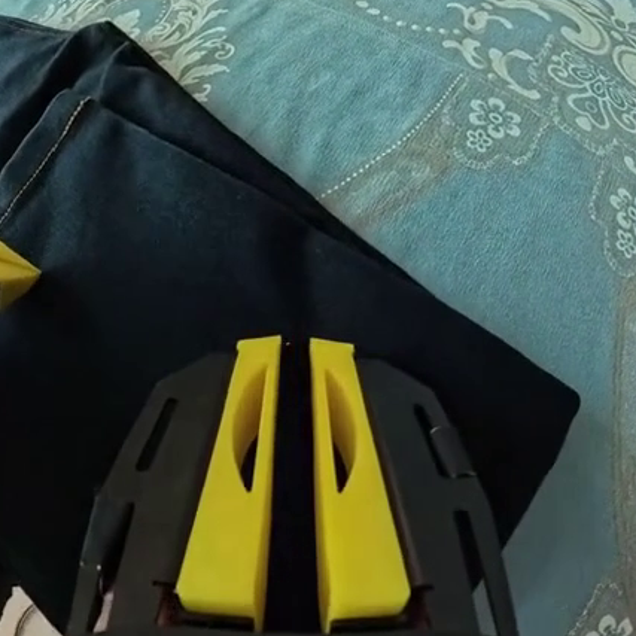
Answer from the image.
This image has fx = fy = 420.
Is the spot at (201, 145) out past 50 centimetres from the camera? No.
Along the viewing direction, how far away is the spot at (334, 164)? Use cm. 28.2 centimetres.
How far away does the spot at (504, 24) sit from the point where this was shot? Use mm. 331 millimetres.
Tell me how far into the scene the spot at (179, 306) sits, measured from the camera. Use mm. 229 millimetres.
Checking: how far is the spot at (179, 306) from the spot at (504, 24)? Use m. 0.393 metres.
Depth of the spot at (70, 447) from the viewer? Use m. 0.204 metres.
